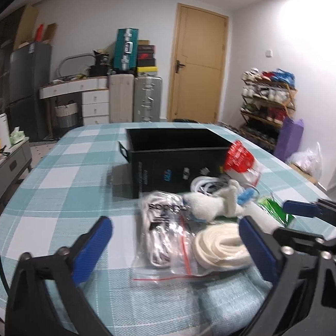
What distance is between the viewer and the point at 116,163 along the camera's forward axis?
32.2 centimetres

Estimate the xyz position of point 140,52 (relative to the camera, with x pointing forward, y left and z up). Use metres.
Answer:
(1.633, 0.368, 1.488)

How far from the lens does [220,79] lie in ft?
7.638

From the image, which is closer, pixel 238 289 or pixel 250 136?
pixel 238 289

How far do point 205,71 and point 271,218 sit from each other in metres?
2.681

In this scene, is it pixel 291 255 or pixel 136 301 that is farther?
pixel 136 301

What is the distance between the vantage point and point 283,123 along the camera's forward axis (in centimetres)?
114.0

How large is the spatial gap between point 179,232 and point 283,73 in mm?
1788

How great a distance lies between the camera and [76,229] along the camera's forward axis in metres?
0.163

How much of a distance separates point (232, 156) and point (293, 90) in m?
1.661

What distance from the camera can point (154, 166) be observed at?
209 mm

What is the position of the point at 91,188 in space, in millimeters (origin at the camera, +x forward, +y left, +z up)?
(239, 125, -33)

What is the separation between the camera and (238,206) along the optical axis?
0.174 metres

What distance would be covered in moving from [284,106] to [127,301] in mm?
1673

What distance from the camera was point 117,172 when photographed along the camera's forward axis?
29.3 cm

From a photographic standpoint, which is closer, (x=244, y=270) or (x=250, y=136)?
(x=244, y=270)

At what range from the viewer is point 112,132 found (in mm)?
517

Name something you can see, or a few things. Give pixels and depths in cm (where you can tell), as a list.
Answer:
- white plush toy (214, 207): 16.3 cm
- teal checked cloth (61, 194): 21.6 cm
- black box (177, 155): 21.2 cm
- red-white packet (242, 160): 20.5 cm
- coiled white cable (203, 183)
- bagged white band roll (219, 245)
